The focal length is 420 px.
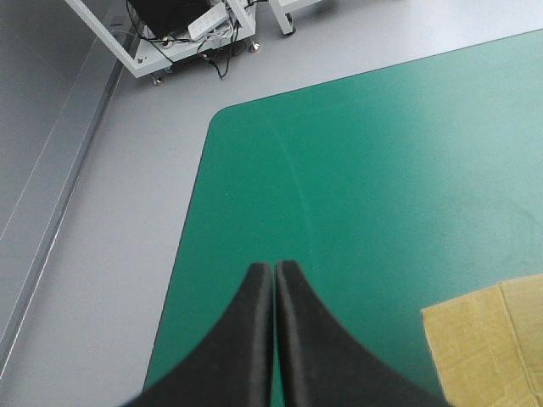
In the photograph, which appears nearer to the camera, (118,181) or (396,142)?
(396,142)

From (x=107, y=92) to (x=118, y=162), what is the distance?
611mm

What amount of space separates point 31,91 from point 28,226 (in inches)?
26.29

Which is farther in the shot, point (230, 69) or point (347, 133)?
point (230, 69)

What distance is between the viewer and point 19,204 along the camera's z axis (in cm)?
187.9

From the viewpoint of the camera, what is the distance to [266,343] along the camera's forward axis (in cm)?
8.5

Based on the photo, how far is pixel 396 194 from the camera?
18.55 inches

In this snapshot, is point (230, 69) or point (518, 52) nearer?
point (518, 52)

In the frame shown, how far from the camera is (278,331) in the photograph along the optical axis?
0.099 meters

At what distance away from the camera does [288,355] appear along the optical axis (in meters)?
0.075

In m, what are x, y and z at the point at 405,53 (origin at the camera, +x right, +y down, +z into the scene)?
(0.539, -0.508, 1.661)

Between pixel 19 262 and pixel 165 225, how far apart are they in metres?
0.675

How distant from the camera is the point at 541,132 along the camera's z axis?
1.444 feet

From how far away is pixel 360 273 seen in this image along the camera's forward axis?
0.439 metres

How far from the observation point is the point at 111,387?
4.698 feet

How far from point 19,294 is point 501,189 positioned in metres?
1.934

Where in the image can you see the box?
[492, 340]

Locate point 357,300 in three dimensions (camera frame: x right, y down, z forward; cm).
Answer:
(9.0, 11.9, 42.4)
